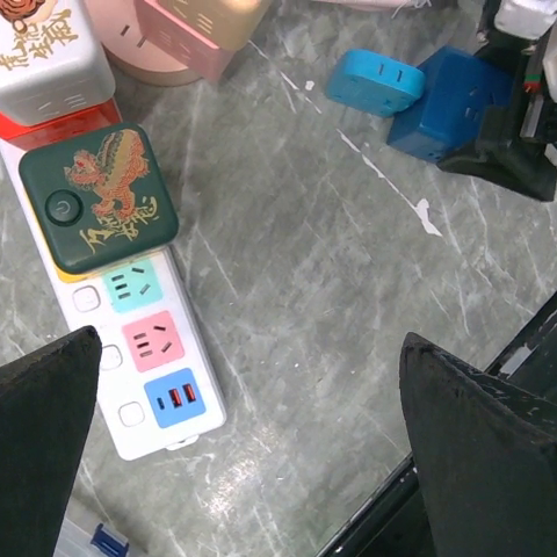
If the robot must leave behind whichever item appears nearer the bottom of the photo, which of the dark green cube plug or the white power strip near 160,400 does it take?
the dark green cube plug
Should a planner that only sees the left half of the picture be able to grasp the dark green cube plug?
yes
To bring the white power strip near 160,400 to the middle of the view, should the viewport pan left or right?
left
To put the dark green cube plug dead centre, is aiming the camera a bit more to the right the correct fix?
no
Is the sign of range_to(the white power strip near 160,400) minus range_to(the dark green cube plug) positive or negative?
positive
